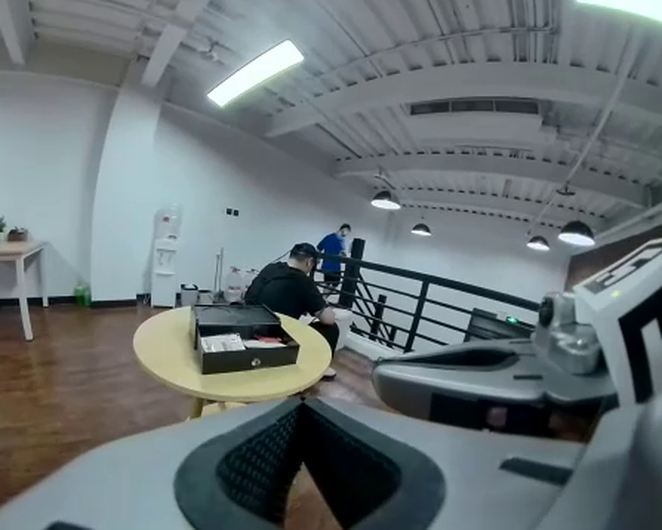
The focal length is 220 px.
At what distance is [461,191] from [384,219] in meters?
2.493

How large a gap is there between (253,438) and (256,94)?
3.548m

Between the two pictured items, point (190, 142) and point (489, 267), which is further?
point (489, 267)

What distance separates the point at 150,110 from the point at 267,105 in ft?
5.201

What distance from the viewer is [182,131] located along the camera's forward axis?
7.550 ft

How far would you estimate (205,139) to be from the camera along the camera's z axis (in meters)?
2.564

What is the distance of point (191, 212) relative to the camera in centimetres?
262.6

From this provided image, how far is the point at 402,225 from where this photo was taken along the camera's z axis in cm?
658.3

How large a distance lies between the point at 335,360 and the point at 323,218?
10.571ft

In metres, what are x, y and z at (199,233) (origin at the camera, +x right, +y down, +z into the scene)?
(-1.794, -0.472, 2.752)

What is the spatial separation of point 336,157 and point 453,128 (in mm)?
2622

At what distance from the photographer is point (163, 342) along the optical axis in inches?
18.00

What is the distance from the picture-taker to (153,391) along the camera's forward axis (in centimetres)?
96.8

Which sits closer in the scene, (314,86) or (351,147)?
(314,86)

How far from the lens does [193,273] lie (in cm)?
273.6

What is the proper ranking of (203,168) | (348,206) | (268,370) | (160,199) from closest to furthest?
(268,370) < (160,199) < (203,168) < (348,206)

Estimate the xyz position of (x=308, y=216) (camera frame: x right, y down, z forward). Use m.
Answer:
(-0.420, -0.945, 4.326)

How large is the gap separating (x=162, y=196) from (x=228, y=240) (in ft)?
3.733

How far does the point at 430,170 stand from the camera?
11.488 feet

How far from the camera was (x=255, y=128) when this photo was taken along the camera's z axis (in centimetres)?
306.7

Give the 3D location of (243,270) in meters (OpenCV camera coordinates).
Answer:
(-1.368, 0.069, 3.339)

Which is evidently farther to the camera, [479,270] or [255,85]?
[479,270]

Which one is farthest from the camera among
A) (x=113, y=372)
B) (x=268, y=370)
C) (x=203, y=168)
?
(x=203, y=168)
